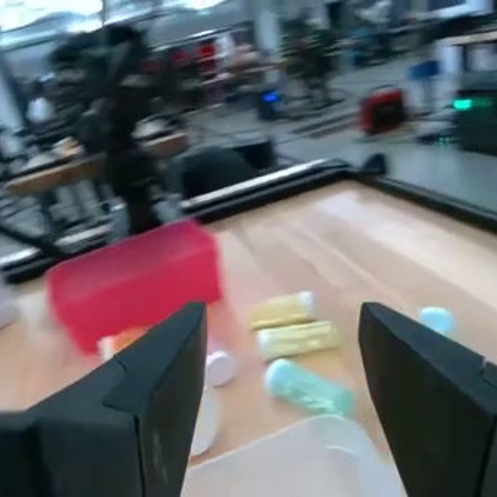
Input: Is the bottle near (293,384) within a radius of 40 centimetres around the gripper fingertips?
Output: Yes
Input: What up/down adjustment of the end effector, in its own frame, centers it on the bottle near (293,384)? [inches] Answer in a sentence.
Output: The TCP, moving up or down in the gripper's frame to center on the bottle near (293,384), needs to go 5.8 inches down.
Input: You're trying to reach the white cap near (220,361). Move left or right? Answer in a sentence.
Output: To center on the white cap near (220,361), the arm must translate left.
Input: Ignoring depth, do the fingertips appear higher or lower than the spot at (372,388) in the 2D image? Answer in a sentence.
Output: In the 2D image, the fingertips appear higher than the spot at (372,388).
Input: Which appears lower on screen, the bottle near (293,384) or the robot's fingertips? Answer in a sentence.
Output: In the image, the bottle near (293,384) appears lower than the robot's fingertips.
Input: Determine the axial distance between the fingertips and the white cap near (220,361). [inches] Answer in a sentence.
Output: Projected onto the approach axis, the distance from the fingertips to the white cap near (220,361) comes to 8.2 inches.
